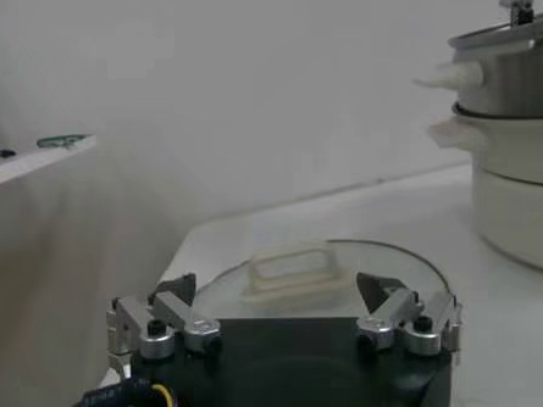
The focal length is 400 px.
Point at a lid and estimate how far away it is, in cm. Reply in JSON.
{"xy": [294, 282], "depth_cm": 40.2}
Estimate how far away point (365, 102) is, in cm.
68.7
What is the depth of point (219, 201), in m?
0.76
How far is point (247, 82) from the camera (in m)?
0.69
